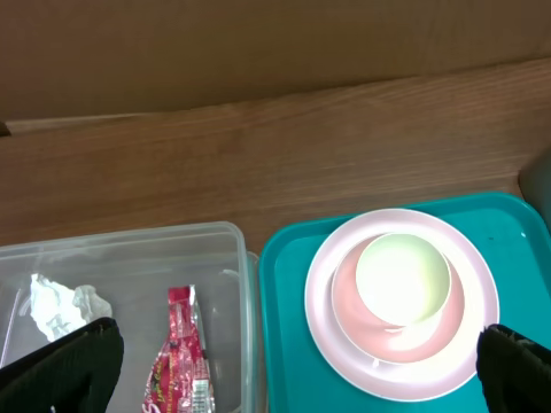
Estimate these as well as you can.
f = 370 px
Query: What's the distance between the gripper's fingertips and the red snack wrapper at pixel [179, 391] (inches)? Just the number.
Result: 12.7
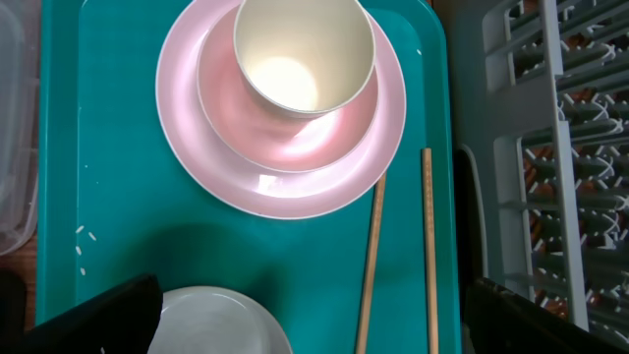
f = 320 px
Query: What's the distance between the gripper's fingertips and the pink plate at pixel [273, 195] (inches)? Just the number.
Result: 5.6
